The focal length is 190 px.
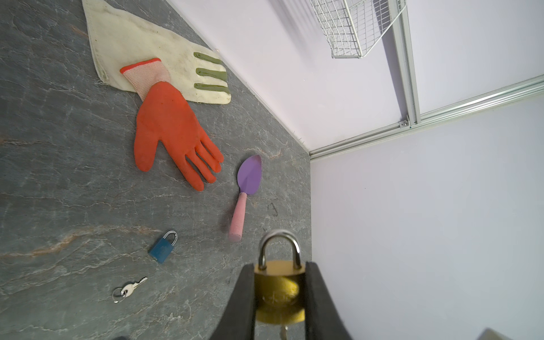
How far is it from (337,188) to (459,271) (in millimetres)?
386

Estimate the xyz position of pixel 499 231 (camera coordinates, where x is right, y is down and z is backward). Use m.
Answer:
(0.552, 0.148, -0.469)

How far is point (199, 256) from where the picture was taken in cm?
33.0

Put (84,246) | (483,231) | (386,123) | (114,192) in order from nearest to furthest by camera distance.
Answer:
(84,246) < (114,192) < (483,231) < (386,123)

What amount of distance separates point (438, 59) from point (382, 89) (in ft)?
0.452

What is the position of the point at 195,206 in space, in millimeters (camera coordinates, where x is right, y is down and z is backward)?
(-145, 66, -343)

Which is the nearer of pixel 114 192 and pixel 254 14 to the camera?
pixel 114 192

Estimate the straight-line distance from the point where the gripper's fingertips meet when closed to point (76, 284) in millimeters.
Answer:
257

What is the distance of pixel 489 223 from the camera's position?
48.3 cm

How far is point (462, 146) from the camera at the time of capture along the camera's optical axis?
576 mm

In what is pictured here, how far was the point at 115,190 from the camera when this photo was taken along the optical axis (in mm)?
256

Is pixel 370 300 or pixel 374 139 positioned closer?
pixel 370 300

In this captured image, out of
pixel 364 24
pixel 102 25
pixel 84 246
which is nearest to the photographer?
pixel 84 246

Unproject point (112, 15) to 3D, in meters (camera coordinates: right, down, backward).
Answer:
(-0.250, -0.217, -0.291)

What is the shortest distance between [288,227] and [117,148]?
1.459 ft

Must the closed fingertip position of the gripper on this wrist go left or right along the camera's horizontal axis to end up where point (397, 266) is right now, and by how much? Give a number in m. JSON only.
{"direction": "right", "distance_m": 0.356}

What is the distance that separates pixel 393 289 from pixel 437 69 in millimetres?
580

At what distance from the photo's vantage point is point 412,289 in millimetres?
520

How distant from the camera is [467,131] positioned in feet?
1.911

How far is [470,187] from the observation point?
0.531 meters

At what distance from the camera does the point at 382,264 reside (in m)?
0.577

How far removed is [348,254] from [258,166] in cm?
42.2

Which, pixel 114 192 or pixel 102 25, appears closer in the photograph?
pixel 114 192

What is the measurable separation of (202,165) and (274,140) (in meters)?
0.304

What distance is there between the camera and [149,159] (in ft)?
0.935

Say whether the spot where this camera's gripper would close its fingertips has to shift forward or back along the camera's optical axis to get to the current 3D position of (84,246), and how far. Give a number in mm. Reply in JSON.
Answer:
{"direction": "forward", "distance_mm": 127}

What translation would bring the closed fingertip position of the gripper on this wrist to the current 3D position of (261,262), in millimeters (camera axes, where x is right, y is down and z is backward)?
(-6, -8, 3)
